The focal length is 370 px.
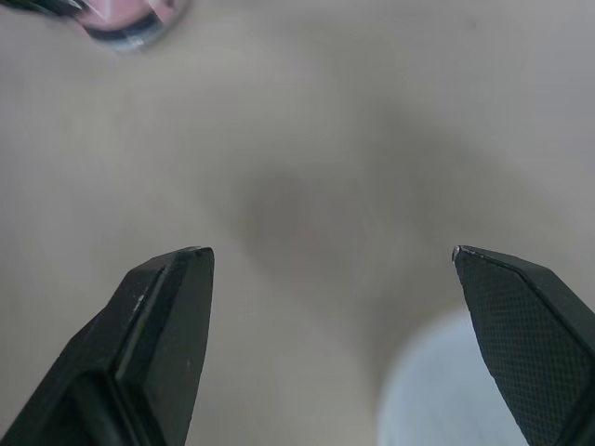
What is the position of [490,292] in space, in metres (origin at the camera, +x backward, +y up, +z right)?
(-0.084, -0.016, 0.044)

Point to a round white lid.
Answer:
[445, 399]

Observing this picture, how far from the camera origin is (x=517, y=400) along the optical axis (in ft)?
0.240

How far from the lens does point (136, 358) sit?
0.183 ft

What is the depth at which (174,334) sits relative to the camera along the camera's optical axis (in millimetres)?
66

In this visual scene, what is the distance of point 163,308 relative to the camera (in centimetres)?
6.5

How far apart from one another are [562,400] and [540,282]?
0.021 m

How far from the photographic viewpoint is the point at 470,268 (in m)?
0.093

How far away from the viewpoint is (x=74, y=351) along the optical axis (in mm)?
57

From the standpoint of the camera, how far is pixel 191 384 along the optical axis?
0.075 metres

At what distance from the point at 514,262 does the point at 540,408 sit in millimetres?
29

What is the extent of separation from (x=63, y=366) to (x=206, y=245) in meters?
0.092

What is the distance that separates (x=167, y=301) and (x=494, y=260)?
0.234ft

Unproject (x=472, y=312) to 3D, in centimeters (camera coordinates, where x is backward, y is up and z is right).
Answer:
(-9.3, -2.3, 4.4)

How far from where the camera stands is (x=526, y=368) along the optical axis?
7.0 centimetres
